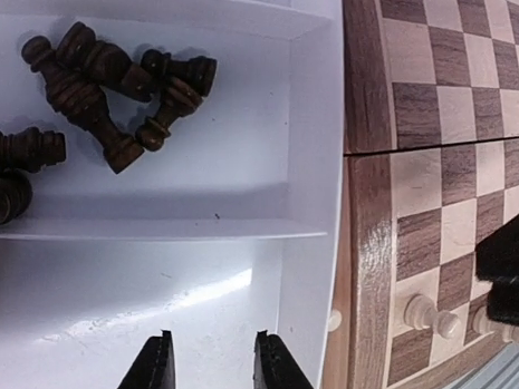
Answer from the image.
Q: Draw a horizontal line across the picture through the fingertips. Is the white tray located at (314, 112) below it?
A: No.
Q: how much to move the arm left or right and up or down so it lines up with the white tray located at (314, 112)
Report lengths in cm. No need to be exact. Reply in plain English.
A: Move 4 cm right and 4 cm up to align with the white tray located at (314, 112).
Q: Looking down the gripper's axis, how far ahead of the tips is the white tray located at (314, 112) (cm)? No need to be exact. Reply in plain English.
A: Around 8 cm to go.
